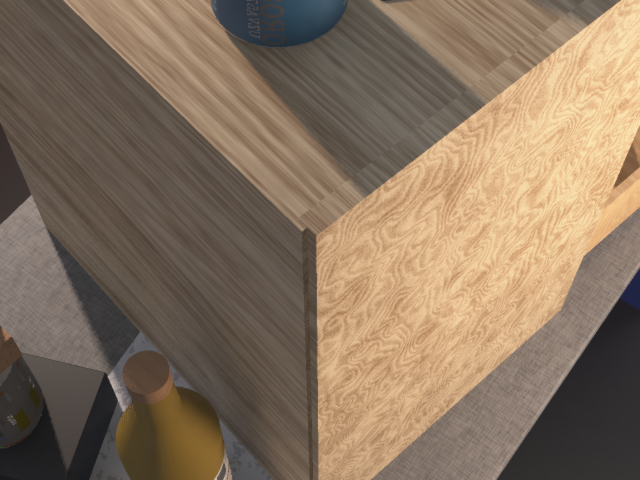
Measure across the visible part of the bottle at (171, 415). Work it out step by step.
True span ≈ 6.7 cm
Endpoints: (123, 415), (216, 415)
Span in pixels = 216 − 123 = 93 px
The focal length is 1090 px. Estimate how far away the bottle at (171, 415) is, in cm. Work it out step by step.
Depth = focal length × true span / span in pixels = 1090 × 6.7 / 93 = 78.5 cm
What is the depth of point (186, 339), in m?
0.884
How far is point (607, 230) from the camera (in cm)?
105.8
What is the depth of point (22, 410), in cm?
87.4
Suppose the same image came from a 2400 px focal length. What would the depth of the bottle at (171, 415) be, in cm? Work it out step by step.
Depth = focal length × true span / span in pixels = 2400 × 6.7 / 93 = 172.9 cm
